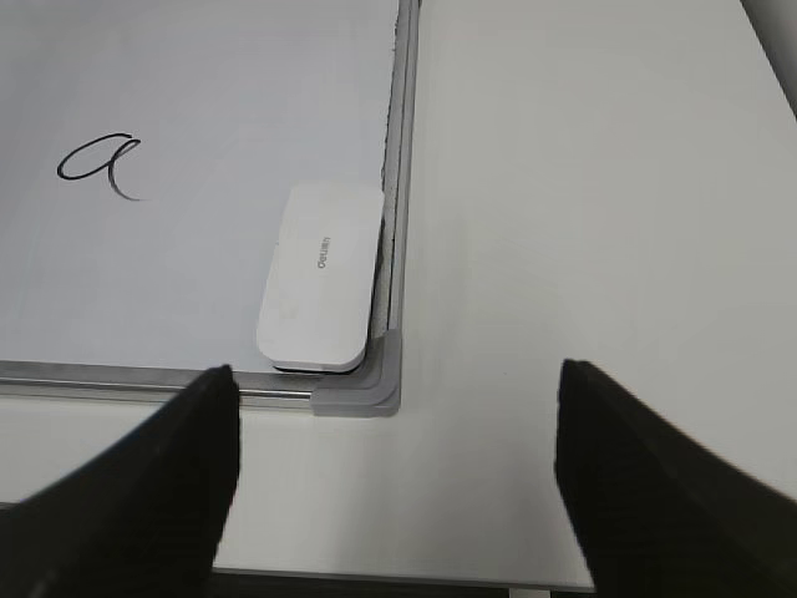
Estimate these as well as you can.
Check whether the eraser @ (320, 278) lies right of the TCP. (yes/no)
No
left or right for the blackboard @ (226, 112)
Left
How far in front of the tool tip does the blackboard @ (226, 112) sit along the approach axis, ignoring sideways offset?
Approximately 15.6 in
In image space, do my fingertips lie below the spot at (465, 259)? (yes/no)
Yes
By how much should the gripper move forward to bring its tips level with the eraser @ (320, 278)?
Approximately 8.7 in
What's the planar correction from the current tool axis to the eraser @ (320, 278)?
1.5 in left, 2.9 in down
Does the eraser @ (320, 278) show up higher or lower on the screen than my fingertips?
Higher
